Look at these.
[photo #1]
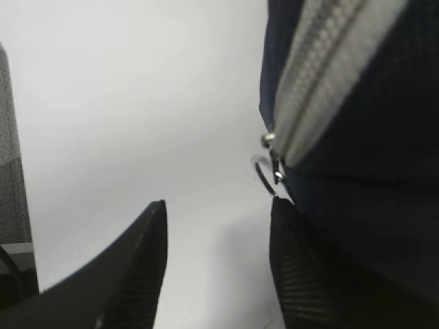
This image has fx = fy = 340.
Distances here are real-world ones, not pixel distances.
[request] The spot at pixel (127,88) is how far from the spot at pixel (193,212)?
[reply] About 0.107 m.
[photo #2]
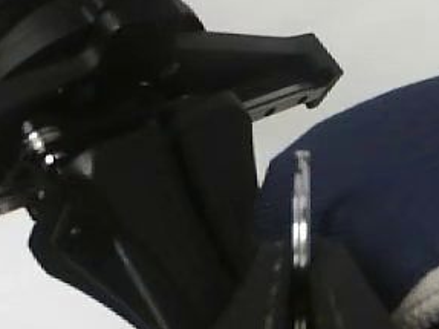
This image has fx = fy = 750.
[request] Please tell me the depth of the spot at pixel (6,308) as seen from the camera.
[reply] About 0.454 m.
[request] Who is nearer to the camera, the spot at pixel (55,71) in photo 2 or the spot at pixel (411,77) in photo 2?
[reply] The spot at pixel (55,71) in photo 2.
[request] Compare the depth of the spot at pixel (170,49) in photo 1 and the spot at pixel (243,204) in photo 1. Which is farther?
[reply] The spot at pixel (170,49) in photo 1.
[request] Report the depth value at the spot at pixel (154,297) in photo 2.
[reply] About 0.177 m.
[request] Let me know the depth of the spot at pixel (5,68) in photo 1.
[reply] About 0.267 m.
